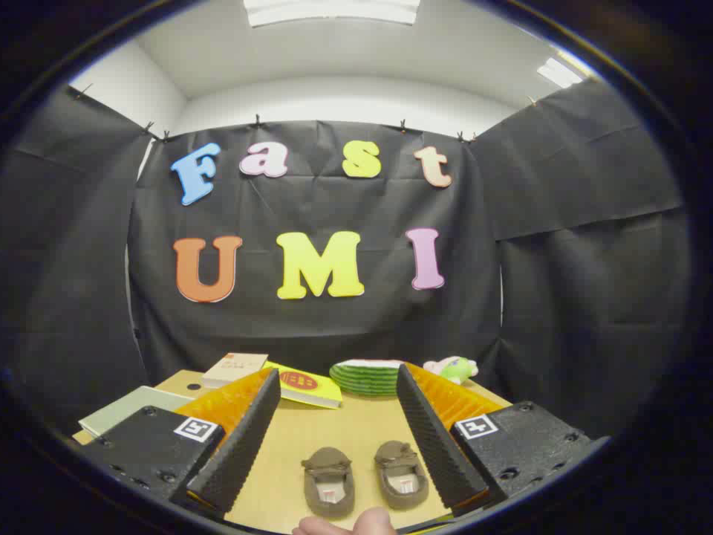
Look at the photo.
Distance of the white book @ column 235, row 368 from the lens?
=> 586 mm
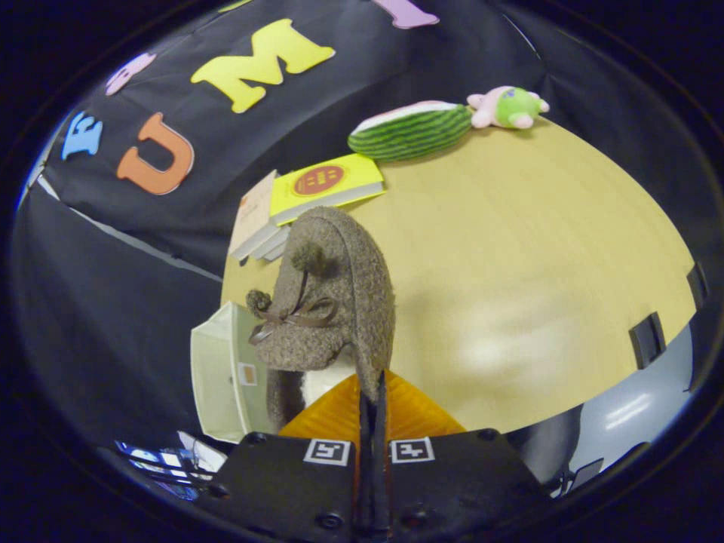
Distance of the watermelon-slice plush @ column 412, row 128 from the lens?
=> 411 mm
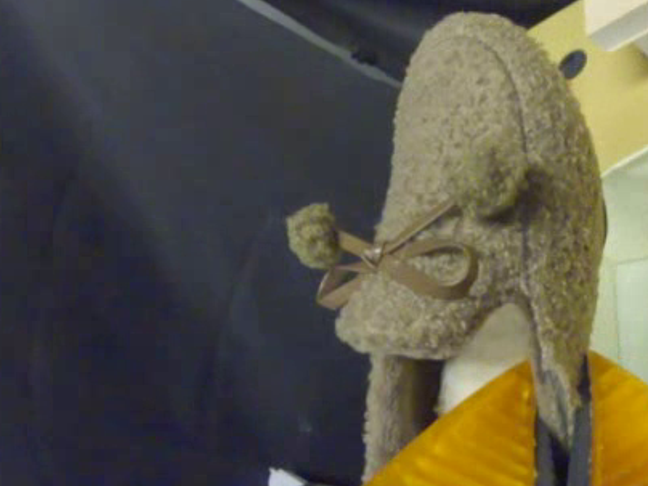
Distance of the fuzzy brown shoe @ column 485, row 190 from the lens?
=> 125 mm
